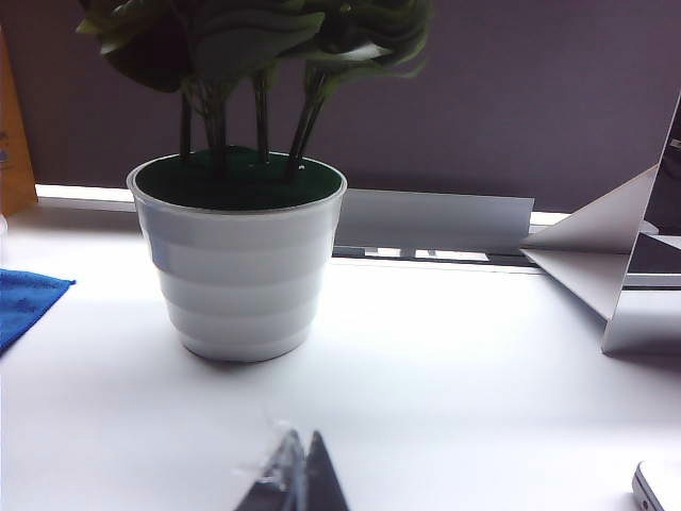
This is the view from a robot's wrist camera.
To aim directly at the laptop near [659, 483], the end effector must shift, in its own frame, down.
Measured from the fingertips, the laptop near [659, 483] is 271 millimetres away.
